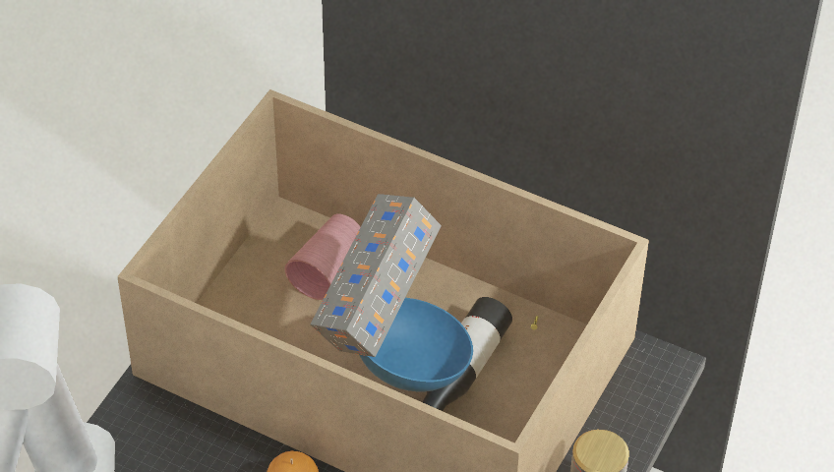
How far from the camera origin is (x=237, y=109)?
4.153 m

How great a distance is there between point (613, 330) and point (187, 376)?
0.591 meters

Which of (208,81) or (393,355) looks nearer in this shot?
(393,355)

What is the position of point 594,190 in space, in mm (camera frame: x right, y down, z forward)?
(270, -70, 3168)

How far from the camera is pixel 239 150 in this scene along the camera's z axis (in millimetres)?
2969

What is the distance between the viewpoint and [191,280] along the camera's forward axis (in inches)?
117.59

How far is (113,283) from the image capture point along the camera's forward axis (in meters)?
3.860

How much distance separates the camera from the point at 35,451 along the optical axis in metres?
2.614

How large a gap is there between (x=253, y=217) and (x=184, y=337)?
1.142 ft

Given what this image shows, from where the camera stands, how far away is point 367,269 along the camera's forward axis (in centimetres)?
278.0

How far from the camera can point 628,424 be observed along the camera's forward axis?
9.533 feet

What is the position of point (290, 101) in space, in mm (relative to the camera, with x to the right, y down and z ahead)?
(-182, -194, 3000)

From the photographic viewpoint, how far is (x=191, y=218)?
2.905 m

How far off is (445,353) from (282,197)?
42.3 centimetres

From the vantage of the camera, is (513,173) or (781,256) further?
(781,256)

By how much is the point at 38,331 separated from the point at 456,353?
2.157ft
